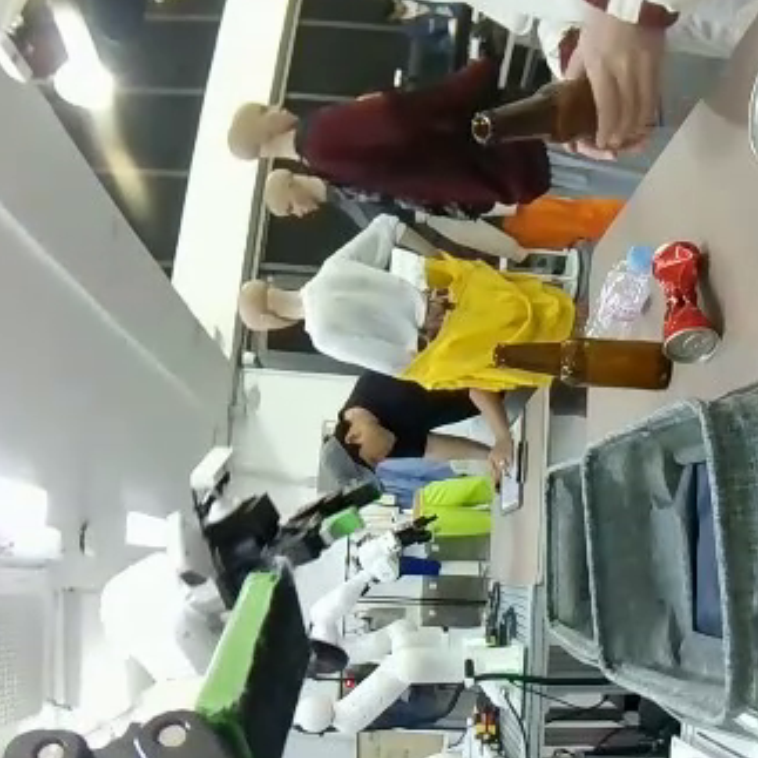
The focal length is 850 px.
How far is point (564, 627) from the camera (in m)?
1.031
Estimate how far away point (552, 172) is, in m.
2.618
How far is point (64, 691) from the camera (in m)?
2.898
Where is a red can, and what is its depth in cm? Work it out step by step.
Position in the image: (688, 339)
Endpoints: (677, 243), (695, 361)
Apparent size = √((695 - 677)² + (361 - 243)²) = 119 px
Actual size ≈ 11.9 cm
Depth = focal length × actual size / apparent size = 850 × 11.9 / 119 = 85.0 cm
